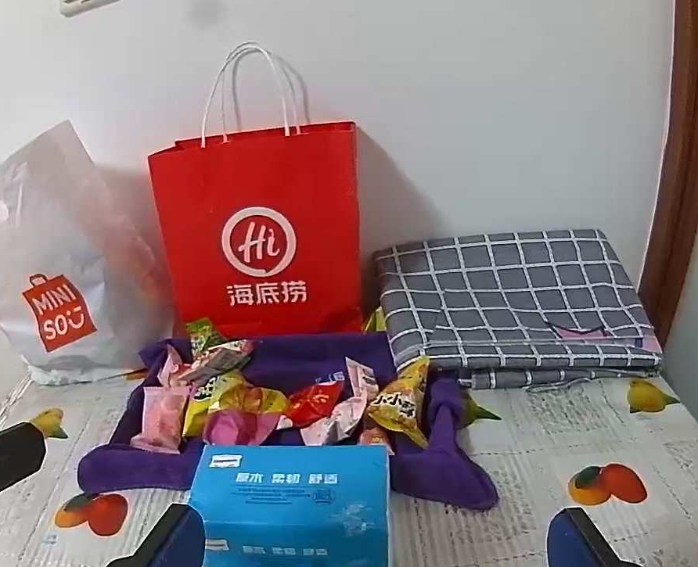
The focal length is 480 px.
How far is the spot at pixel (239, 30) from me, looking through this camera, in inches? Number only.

20.9

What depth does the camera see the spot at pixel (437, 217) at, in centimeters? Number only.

65.3

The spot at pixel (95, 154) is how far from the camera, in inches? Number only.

23.1

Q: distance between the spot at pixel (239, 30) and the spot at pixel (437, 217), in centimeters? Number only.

36.1

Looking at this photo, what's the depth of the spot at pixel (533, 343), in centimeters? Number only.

51.4

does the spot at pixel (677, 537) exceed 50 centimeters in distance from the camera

No.

